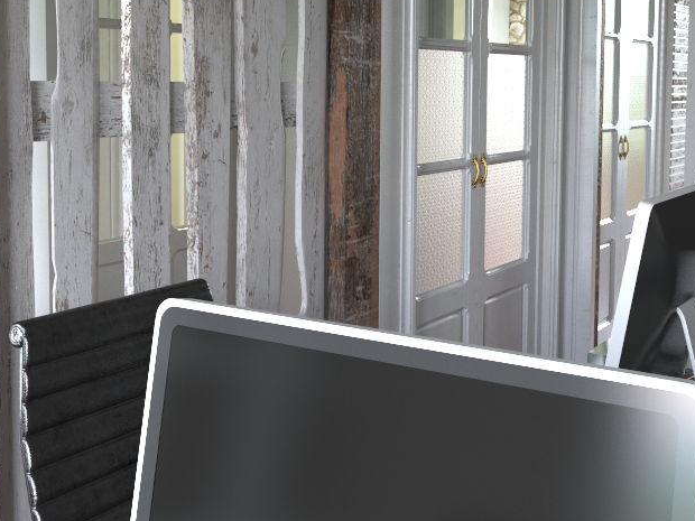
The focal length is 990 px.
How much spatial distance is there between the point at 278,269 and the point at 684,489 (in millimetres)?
2051

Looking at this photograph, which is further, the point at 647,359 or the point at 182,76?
the point at 182,76

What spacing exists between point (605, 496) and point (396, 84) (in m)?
2.37

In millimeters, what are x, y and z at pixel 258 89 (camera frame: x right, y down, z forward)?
(-224, -431, 2490)

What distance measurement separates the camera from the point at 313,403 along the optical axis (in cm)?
80

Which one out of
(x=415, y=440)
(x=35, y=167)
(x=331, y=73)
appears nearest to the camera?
(x=415, y=440)

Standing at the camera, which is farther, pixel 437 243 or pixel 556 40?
pixel 556 40

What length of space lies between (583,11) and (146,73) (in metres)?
2.32

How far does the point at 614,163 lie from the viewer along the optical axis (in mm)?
4713

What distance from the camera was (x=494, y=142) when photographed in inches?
143

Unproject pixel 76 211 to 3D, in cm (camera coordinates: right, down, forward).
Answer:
(-55, -10, 208)

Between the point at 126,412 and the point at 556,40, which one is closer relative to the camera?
the point at 126,412

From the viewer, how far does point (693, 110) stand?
3.74 meters

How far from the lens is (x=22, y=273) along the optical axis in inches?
78.3

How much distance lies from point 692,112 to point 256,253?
2.04 metres

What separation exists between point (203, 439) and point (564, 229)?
343cm

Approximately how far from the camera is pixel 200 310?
2.84 feet

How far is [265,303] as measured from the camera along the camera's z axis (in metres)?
2.61

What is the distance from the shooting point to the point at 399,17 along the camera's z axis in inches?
114

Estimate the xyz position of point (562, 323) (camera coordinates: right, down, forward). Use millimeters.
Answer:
(907, 266, 4192)

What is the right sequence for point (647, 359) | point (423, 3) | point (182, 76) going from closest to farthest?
point (647, 359) → point (423, 3) → point (182, 76)

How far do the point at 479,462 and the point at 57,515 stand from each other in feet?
3.55

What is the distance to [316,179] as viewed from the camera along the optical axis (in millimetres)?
2734
